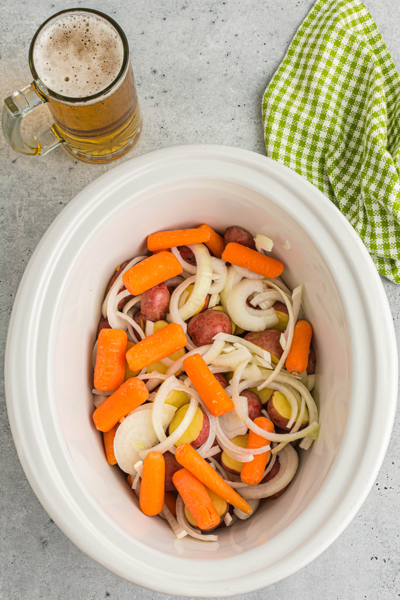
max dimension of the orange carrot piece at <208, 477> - 77 millimetres
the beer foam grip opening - 73 millimetres
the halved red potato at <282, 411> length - 36 millimetres
